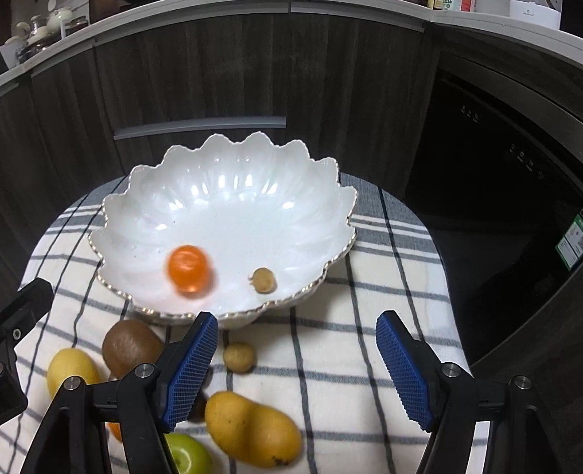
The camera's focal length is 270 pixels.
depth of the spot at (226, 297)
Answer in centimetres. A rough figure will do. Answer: 26
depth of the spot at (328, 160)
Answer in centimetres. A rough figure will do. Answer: 32
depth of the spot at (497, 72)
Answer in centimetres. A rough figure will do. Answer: 34
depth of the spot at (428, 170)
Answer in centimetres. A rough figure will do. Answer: 69
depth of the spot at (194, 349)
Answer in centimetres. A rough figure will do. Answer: 9
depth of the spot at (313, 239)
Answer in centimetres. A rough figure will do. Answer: 30
